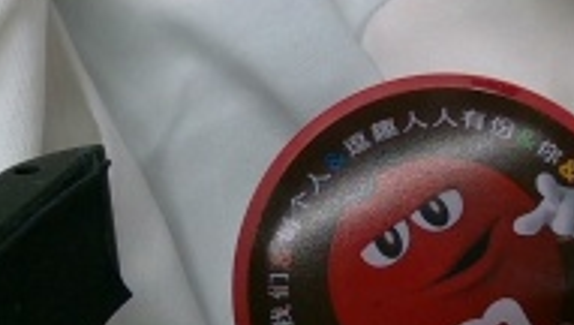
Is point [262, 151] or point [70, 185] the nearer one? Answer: point [70, 185]
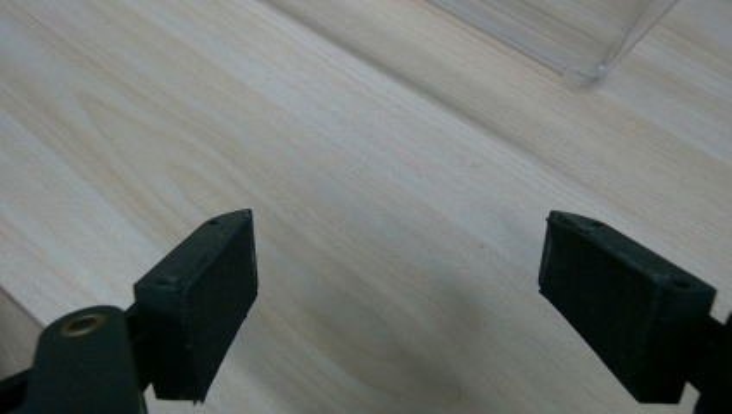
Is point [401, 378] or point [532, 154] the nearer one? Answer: point [401, 378]
